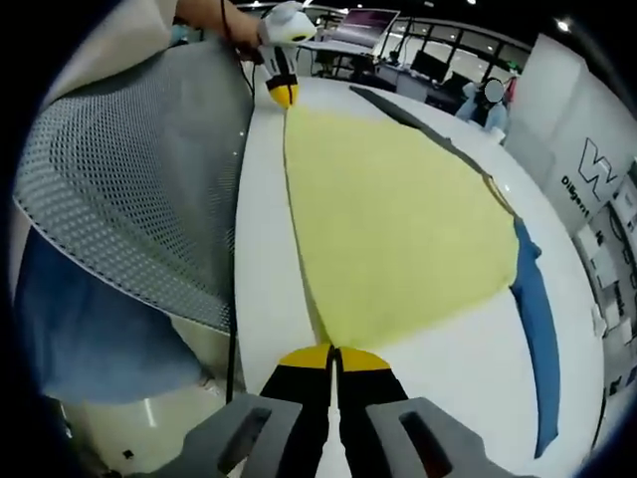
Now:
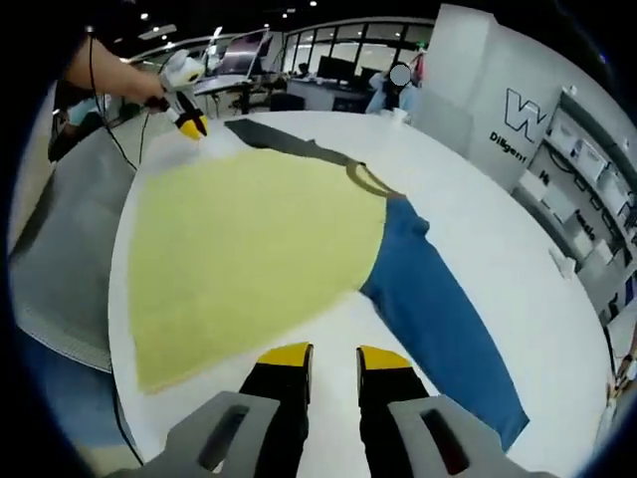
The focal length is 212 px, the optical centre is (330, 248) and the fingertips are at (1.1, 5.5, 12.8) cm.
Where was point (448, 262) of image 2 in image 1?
[545, 288]
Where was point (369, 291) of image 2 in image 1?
[515, 290]
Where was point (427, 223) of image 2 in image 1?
[539, 250]
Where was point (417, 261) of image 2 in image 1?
[533, 278]
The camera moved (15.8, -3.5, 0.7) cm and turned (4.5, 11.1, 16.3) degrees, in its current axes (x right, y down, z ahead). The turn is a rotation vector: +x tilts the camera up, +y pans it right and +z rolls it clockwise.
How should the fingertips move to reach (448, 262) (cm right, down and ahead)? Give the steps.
Same point in image 1: (545, 288)
Lens distortion: too large to triangulate
Depth ≈ 27.3 cm
Right of the camera ≈ 17.1 cm
Down from the camera ≈ 2.0 cm
Offset = (right, down, depth) − fingertips = (17.1, 2.0, 27.3) − (1.1, 5.5, 12.8) = (16.0, -3.5, 14.5) cm
If I closed now, would that point be between the fingertips? no
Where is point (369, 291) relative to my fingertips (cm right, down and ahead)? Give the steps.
Same point in image 1: (515, 290)
Lens distortion: too large to triangulate
Depth ≈ 21.8 cm
Right of the camera = (x − centre x) × depth / focal length = (369 − 330) × 21.8 / 212 = 4.0 cm
Down from the camera = (y − centre y) × depth / focal length = (291 − 248) × 21.8 / 212 = 4.4 cm
Offset = (right, down, depth) − fingertips = (4.0, 4.4, 21.8) − (1.1, 5.5, 12.8) = (2.9, -1.1, 9.0) cm
If I closed now, would that point be between the fingertips? no
